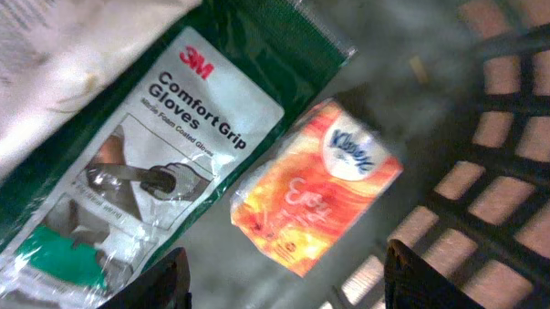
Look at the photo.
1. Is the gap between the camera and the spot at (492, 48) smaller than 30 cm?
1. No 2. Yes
2. Yes
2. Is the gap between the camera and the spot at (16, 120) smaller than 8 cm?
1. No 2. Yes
1. No
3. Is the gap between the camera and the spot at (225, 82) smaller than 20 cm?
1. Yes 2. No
1. Yes
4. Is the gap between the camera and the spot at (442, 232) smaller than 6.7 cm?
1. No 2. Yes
1. No
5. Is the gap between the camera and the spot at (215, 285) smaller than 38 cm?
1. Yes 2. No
1. Yes
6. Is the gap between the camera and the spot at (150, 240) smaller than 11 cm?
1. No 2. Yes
1. No
